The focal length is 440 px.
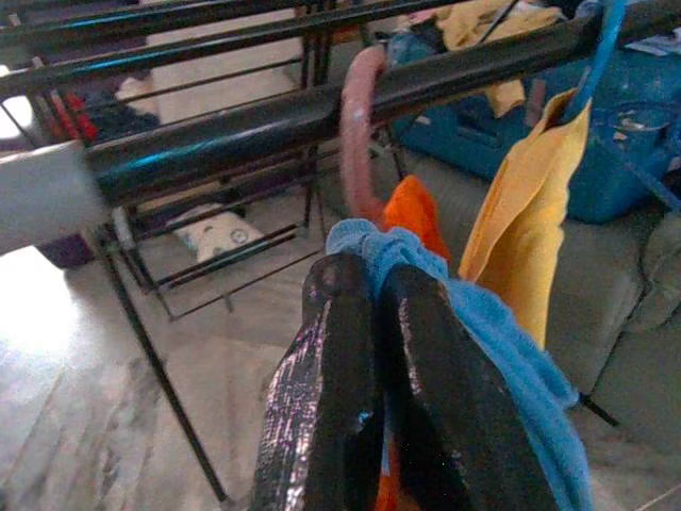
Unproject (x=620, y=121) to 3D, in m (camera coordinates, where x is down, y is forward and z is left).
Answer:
(-0.192, 0.608, -0.389)

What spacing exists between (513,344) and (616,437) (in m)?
0.911

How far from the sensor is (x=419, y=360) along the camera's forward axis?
0.209 ft

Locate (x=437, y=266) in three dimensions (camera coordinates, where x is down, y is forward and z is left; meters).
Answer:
(0.003, 0.113, -0.024)

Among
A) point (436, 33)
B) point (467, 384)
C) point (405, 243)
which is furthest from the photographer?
point (436, 33)

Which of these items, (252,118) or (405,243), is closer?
(405,243)

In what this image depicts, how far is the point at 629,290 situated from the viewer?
2.137 ft

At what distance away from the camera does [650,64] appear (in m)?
0.609

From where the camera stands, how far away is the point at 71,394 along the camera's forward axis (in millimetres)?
1012

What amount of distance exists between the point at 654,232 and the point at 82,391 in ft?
3.929

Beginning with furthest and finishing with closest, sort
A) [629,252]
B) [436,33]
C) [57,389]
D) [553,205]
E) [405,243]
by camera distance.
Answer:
1. [57,389]
2. [436,33]
3. [629,252]
4. [553,205]
5. [405,243]

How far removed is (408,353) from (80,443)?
1.100 m

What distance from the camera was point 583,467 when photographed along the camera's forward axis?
0.326 feet

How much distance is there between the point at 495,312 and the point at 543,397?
0.090ft

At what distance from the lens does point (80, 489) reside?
84.4 cm

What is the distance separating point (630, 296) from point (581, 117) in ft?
1.817

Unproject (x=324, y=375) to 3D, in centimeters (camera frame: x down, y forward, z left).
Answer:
(1.7, 6.2, 0.3)

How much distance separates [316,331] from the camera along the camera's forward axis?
7.0cm

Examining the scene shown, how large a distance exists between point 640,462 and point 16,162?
1.019 metres

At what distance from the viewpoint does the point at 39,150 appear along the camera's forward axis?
116mm

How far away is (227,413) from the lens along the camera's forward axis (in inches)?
36.53

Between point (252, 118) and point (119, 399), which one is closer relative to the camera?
point (252, 118)

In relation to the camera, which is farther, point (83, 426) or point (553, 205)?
point (83, 426)
